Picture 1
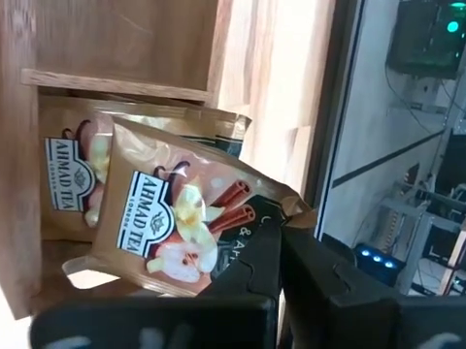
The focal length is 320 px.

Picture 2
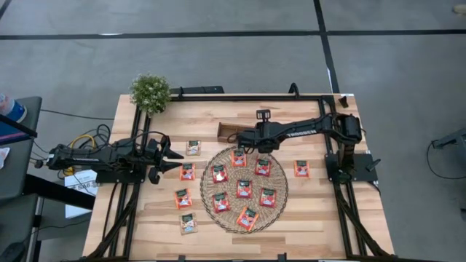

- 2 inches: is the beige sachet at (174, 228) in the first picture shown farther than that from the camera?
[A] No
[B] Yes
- B
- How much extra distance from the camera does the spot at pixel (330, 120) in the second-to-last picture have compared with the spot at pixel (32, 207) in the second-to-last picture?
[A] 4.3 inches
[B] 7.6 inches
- B
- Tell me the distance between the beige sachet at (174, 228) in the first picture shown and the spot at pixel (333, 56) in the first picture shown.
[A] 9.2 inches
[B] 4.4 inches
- A
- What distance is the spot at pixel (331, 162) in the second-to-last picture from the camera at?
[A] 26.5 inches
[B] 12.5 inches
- B
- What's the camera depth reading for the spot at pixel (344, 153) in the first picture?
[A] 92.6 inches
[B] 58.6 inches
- A
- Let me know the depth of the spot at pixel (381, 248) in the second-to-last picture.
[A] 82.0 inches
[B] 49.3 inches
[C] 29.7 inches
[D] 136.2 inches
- D
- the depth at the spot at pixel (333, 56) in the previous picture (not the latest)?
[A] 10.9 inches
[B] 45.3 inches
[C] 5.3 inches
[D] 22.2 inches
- A
